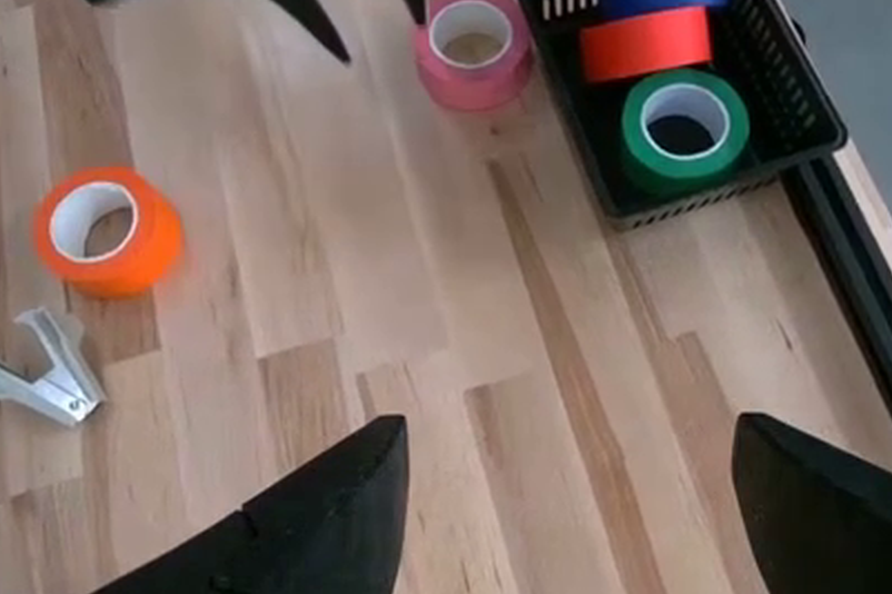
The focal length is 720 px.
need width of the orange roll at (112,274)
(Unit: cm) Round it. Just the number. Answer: 6
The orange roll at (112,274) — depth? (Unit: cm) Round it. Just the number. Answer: 34
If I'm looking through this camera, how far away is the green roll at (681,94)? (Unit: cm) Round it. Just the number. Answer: 35
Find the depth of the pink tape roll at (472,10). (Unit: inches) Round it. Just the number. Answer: 15
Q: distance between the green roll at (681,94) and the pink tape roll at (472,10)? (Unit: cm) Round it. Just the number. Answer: 12
